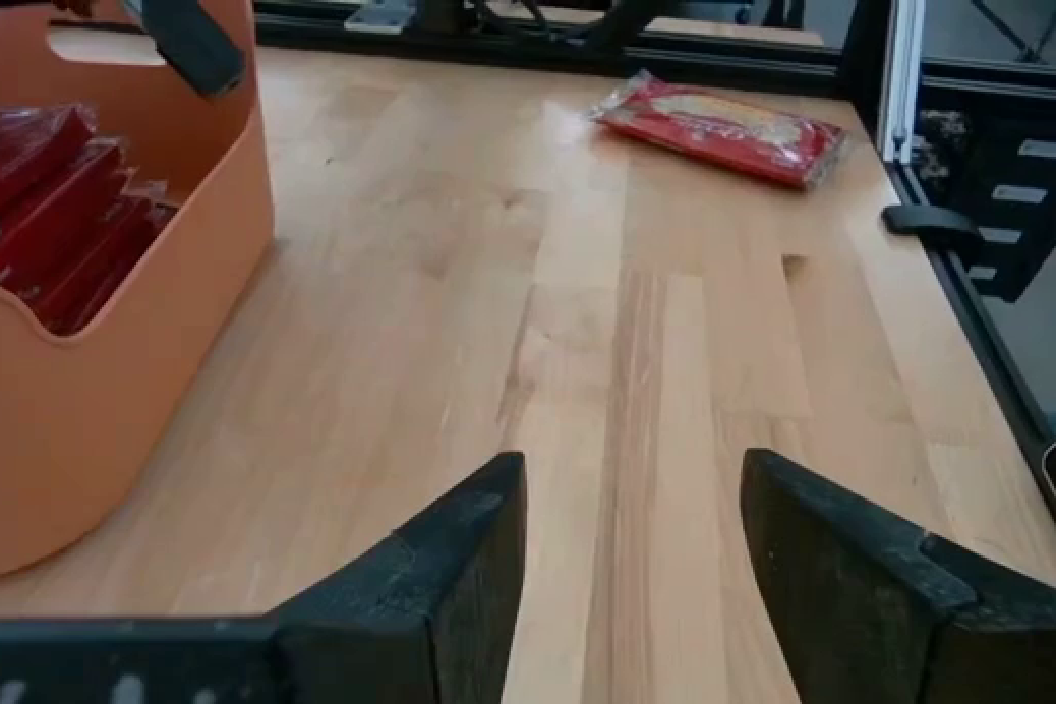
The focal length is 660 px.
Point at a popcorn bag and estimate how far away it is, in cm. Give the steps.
Location: (768, 143)
Edges: (608, 97), (835, 162)
Span in the image = sqrt((835 - 608)**2 + (162 - 97)**2) = 236 px
Actual span ~ 17.7 cm
Distance = focal length * actual span / span in the image = 660 * 17.7 / 236 = 49.5 cm
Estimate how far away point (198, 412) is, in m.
0.279
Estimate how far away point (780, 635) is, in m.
0.091
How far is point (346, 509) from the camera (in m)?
0.249
